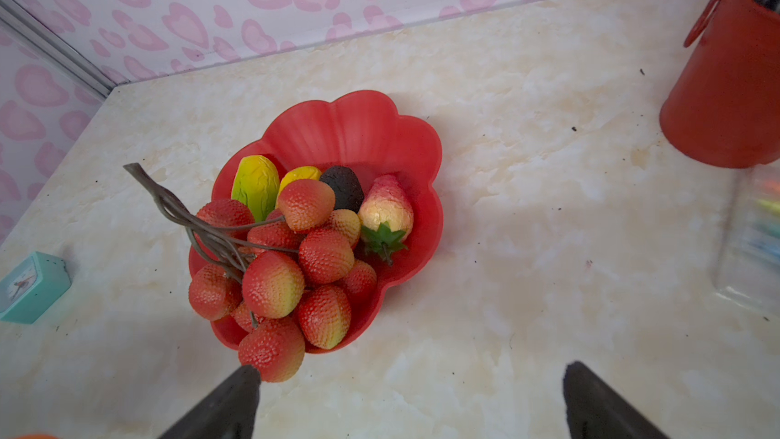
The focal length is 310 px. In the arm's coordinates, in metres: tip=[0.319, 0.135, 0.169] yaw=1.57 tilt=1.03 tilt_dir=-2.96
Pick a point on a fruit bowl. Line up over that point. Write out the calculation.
Fruit bowl: pixel (354, 131)
Spot straight below the gripper: (465, 391)
Gap right in the picture ≈ -0.096 m
Gap up in the picture ≈ 0.238 m
Picture right, in the arm's axes = (cos(yaw), sin(yaw)) = (cos(1.57), sin(1.57)) = (0.001, 1.000)
Picture up, in the arm's axes = (-sin(yaw), cos(yaw)) = (-1.000, 0.001)
Move = gap right × picture right + gap up × picture up = -0.096 × (0.001, 1.000) + 0.238 × (-1.000, 0.001) = (-0.238, -0.096) m
Goal = tip + move = (0.319, 0.135) + (-0.238, -0.096) = (0.081, 0.039) m
Length of the move = √((-0.238)² + (-0.096)²) = 0.257 m
Already lined up (within 0.02 m)? 0.257 ≥ 0.02, so no
